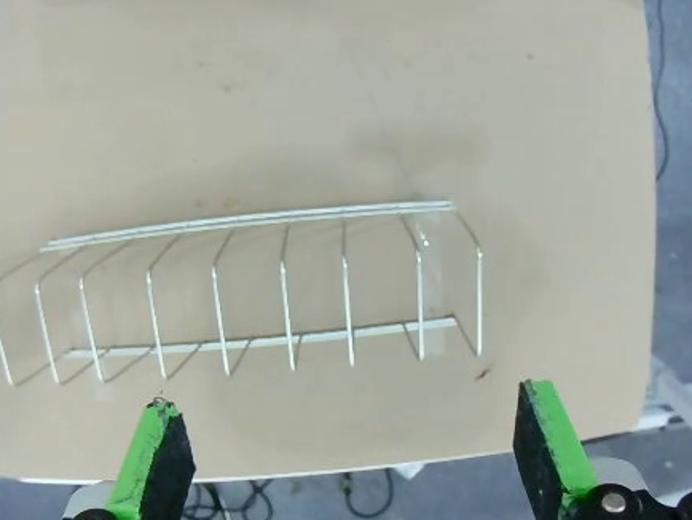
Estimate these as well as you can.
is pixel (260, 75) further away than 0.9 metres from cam no
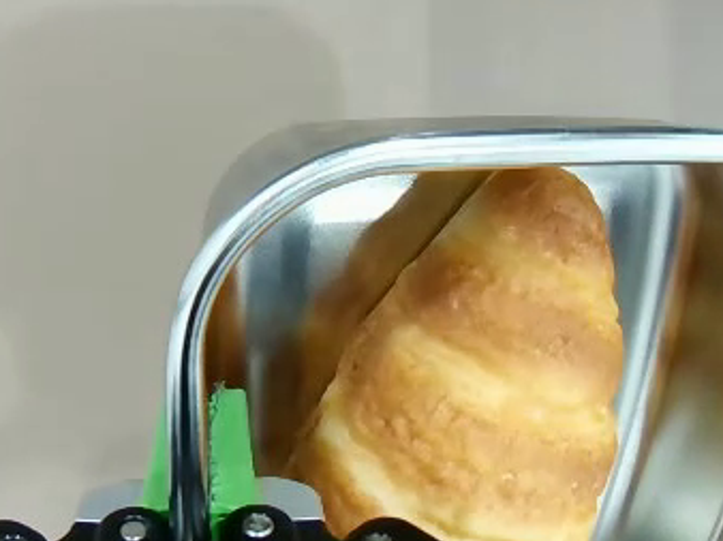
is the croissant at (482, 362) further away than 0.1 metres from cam yes
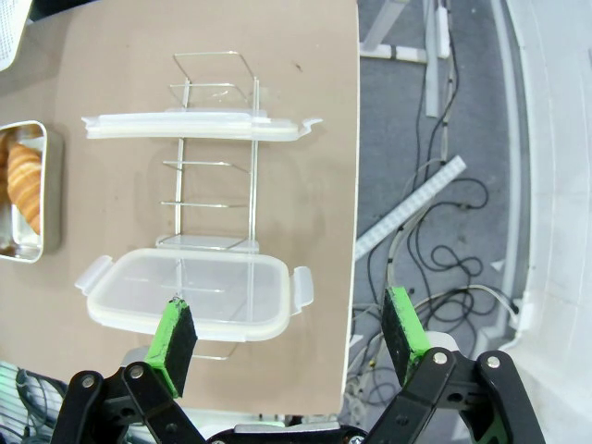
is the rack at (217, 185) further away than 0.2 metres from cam yes
